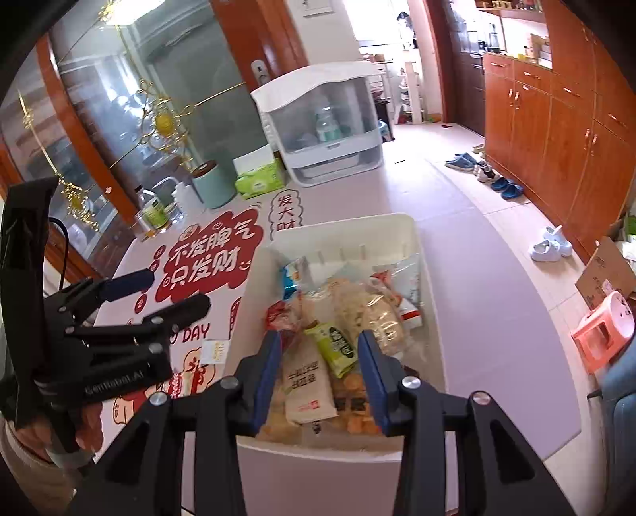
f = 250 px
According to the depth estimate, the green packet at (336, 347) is 27.2 cm from the camera.
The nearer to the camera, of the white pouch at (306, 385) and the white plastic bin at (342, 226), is the white pouch.
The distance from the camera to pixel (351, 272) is 37.3 cm.
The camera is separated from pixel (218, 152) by 67.4 cm.
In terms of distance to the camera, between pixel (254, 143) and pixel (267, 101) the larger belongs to pixel (254, 143).
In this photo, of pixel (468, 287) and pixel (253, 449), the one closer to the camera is pixel (253, 449).
